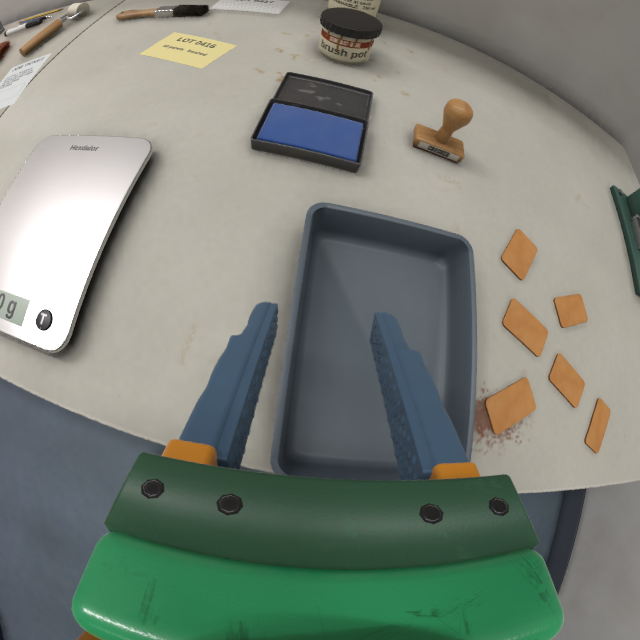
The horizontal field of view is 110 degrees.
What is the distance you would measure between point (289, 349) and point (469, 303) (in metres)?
0.149

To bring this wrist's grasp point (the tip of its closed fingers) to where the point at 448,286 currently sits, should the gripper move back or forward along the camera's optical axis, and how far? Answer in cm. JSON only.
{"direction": "forward", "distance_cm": 11.4}

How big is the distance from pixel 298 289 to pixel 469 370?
14.3 centimetres

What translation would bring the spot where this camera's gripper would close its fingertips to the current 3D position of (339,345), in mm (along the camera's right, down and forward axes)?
(13, 19, 89)

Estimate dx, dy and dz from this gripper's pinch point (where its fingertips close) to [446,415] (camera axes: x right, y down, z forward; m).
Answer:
(0.037, 0.028, -0.074)

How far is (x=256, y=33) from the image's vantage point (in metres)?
0.362

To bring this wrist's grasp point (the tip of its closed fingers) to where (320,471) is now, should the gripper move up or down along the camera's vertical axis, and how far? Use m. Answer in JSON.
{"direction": "down", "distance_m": 0.103}

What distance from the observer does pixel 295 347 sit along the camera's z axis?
0.238m

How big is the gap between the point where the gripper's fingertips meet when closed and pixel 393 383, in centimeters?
6.2

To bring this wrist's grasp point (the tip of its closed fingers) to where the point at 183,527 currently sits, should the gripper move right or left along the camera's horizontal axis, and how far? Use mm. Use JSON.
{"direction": "left", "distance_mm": 25}

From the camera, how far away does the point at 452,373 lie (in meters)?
0.256

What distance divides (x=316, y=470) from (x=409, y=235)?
20.0 cm

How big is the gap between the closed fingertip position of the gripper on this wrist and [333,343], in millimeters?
90

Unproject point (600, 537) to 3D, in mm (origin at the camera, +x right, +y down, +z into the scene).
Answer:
(1064, 825, 741)

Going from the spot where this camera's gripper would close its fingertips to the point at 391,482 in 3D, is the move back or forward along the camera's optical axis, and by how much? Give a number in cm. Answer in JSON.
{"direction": "back", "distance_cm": 10.9}

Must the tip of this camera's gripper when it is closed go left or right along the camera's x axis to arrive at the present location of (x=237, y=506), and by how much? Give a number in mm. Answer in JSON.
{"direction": "left", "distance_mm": 17}

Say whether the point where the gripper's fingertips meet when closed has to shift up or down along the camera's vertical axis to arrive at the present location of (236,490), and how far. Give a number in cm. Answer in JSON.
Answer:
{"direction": "down", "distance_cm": 3.0}

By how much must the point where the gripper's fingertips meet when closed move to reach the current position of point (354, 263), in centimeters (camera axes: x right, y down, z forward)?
(2.7, -4.9, 10.9)

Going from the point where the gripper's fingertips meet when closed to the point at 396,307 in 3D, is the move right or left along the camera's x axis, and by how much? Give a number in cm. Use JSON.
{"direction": "right", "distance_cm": 6.2}

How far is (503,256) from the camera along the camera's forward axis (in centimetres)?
30.8
